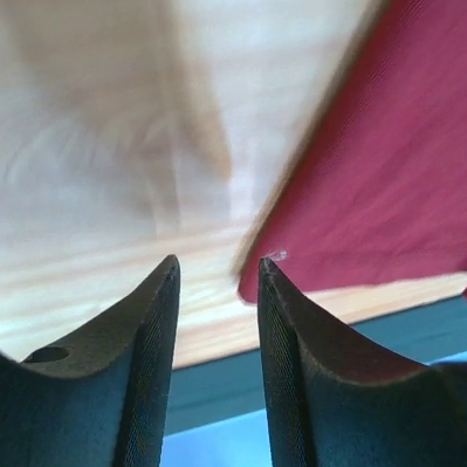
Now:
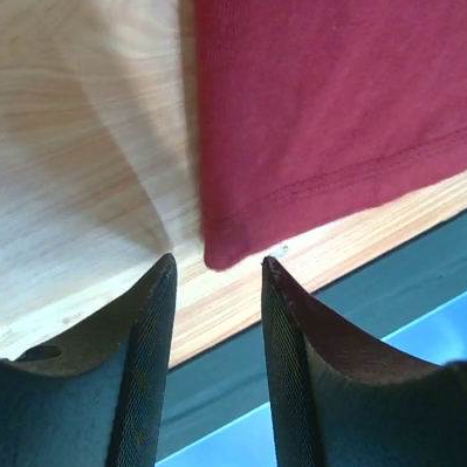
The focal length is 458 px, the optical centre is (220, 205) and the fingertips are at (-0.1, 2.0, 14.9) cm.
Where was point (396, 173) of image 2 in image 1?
[395, 266]
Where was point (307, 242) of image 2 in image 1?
[317, 297]
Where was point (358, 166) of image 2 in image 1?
[373, 254]
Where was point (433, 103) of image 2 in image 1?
[437, 225]
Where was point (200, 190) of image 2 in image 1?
[255, 243]
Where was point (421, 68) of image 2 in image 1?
[438, 201]
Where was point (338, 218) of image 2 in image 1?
[345, 286]
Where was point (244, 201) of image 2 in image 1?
[284, 256]
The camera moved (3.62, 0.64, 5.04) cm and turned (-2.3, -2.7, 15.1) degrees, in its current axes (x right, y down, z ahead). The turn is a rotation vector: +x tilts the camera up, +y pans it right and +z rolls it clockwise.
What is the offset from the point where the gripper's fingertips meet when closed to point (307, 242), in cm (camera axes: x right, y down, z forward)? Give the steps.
Match in image 1: (317, 297)
Lens distortion: small
Corrected for the turn = (317, 297) rotated by (2.3, 2.7, -15.1) degrees = (357, 248)
Parallax in x = 357 - 307 = 50 px
Pixels from centre = 357 - 220 = 137 px
Depth = (focal length * move right - pixels from centre * move ahead) / parallax = (458 * 3.62 - 137 * 5.04) / 50 = (1657.96 - 690.48) / 50 = 967.48 / 50 = 19.3 cm
Right of the camera = (x - centre x) * depth / focal length = (307 - 220) * 19.3 / 458 = 3.7 cm
Down from the camera = (y - centre y) * depth / focal length = (242 - 205) * 19.3 / 458 = 1.6 cm
Offset = (right, down, depth) - fingertips = (3.7, 1.6, 19.3) - (-0.1, 2.0, 14.9) = (3.8, -0.4, 4.4) cm
Would closing now pinch that exact spot? no
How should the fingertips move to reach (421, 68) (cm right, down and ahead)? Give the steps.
Match in image 1: (438, 201)
Lens distortion: small
Corrected for the turn = (438, 201) rotated by (2.3, 2.7, -15.1) degrees = (454, 121)
Parallax in y = 121 - 68 = 53 px
Pixels from centre = 121 - 205 = -84 px
Depth = (focal length * move down - pixels from centre * move ahead) / parallax = (458 * 0.64 - (-84) * 5.04) / 53 = (293.12 - (-423.36)) / 53 = 716.48 / 53 = 13.5 cm
Right of the camera = (x - centre x) * depth / focal length = (421 - 220) * 13.5 / 458 = 5.9 cm
Down from the camera = (y - centre y) * depth / focal length = (68 - 205) * 13.5 / 458 = -4.0 cm
Offset = (right, down, depth) - fingertips = (5.9, -4.0, 13.5) - (-0.1, 2.0, 14.9) = (6.0, -6.0, -1.4) cm
Would closing now pinch that exact spot? no
